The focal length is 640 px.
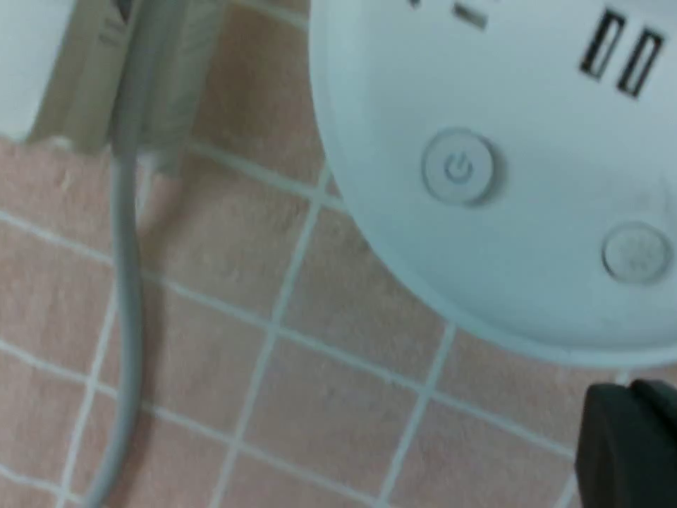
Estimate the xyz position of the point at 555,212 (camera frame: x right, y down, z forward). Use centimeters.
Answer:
(4.6, -0.9, 13.4)

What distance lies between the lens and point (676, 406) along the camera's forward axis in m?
0.085

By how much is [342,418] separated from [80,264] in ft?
0.286

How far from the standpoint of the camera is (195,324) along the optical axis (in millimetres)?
188

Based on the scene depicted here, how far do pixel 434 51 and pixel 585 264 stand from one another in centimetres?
5.6

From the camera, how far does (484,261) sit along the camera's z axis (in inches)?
5.50

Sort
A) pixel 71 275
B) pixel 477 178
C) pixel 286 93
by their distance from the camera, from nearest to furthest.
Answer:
pixel 477 178, pixel 286 93, pixel 71 275

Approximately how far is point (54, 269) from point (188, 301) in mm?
41

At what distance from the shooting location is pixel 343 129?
142 millimetres

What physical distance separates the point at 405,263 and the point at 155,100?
0.079 meters

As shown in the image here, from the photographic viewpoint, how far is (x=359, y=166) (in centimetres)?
14.2

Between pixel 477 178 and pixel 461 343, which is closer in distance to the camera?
pixel 477 178

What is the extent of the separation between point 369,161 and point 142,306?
0.285ft

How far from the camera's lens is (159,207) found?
183mm

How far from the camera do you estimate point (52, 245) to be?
0.192 m

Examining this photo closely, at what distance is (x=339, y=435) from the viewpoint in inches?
7.37

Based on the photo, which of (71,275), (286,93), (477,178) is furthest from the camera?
(71,275)

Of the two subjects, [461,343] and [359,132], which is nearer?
[359,132]

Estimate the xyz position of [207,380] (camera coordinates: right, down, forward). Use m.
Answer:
(-0.038, 0.037, 0.191)

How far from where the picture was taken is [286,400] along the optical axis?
0.188 m

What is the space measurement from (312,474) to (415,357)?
4.9cm

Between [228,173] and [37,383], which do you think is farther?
[37,383]

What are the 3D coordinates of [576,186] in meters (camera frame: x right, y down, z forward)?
(0.050, -0.014, 0.132)
